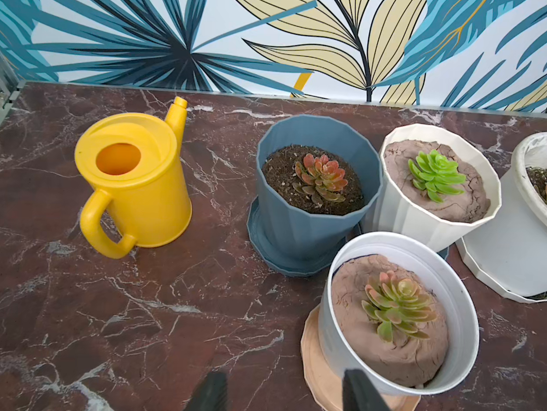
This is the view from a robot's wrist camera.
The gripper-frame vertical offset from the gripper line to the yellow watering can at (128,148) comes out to 0.3 inches up.
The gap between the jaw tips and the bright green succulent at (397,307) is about 7.4 inches.
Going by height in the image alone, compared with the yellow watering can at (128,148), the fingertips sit lower.
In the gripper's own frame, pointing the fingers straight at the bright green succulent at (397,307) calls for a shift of 3.8 inches right and 3.7 inches down.
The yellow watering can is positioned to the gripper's left.
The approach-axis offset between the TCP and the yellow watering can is 9.4 inches.
